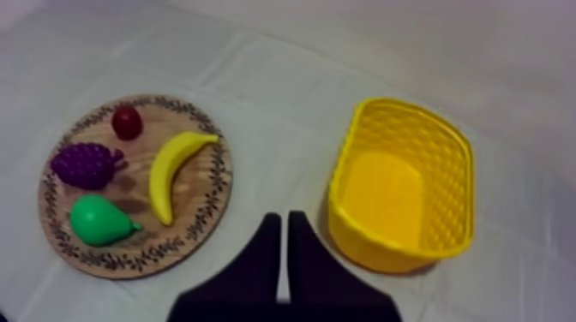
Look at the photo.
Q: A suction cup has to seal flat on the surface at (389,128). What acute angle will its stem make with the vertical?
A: ~82 deg
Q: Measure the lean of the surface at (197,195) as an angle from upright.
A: ~79 deg
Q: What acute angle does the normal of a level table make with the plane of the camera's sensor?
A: ~56 deg
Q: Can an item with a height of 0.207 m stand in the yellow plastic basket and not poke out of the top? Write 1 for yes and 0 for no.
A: 0
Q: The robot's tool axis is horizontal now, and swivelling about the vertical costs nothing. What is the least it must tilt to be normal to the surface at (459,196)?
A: ~11 deg
